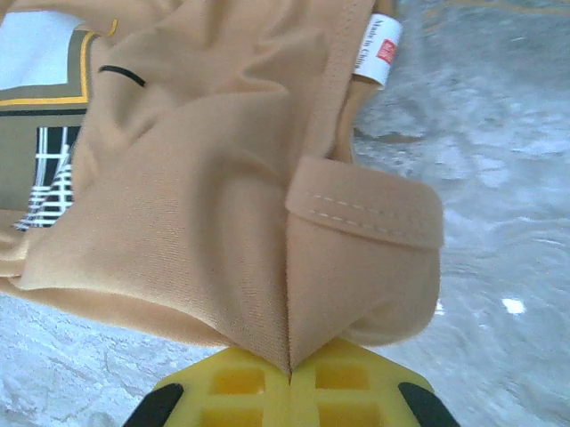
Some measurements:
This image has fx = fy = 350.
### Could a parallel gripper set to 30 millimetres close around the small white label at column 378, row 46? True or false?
true

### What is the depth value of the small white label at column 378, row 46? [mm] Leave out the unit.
139

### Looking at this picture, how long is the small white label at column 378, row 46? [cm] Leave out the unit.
2.7

